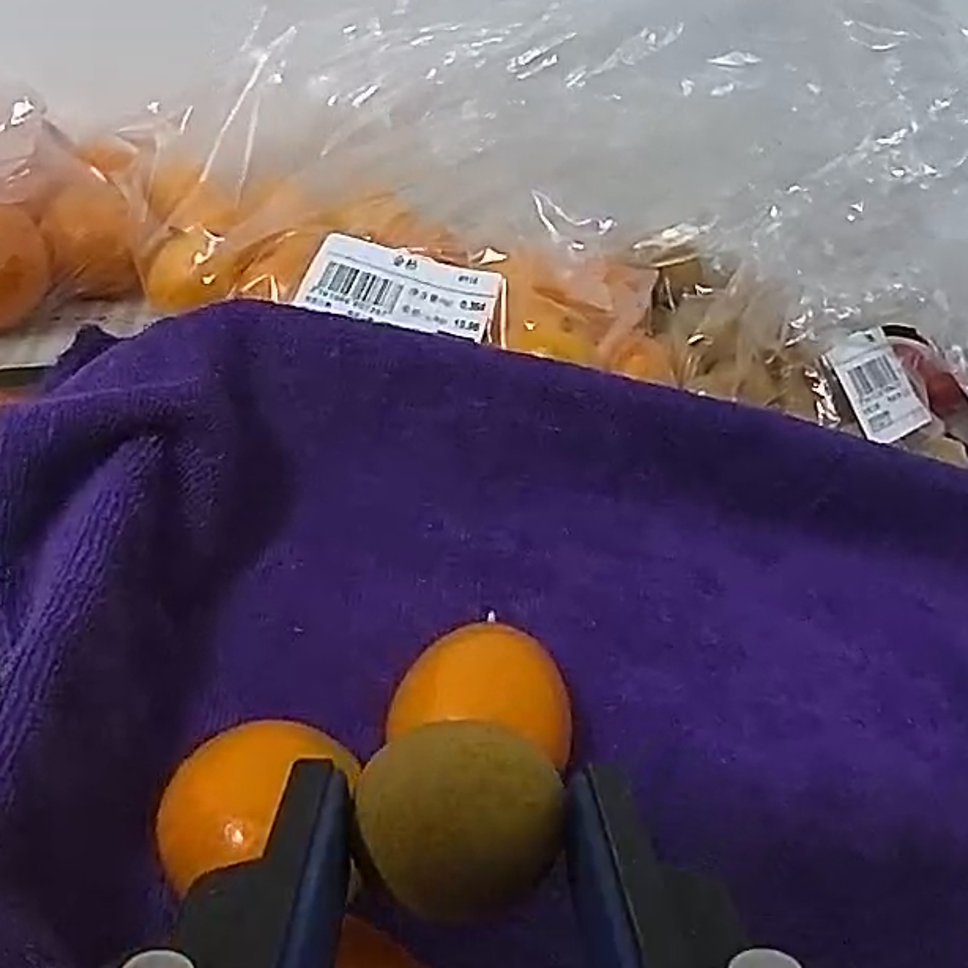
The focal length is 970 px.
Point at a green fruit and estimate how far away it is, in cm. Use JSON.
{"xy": [457, 804], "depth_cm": 10.8}
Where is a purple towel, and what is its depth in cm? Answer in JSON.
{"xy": [886, 691], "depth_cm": 22.0}
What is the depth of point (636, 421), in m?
0.243
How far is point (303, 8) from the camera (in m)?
0.283
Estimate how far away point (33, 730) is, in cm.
12.8
